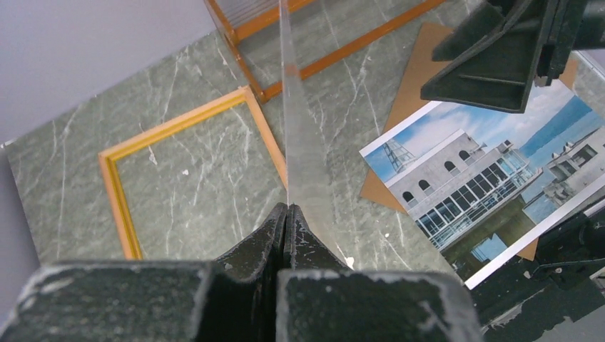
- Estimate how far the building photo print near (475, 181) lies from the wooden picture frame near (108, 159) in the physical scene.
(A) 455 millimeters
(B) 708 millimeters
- B
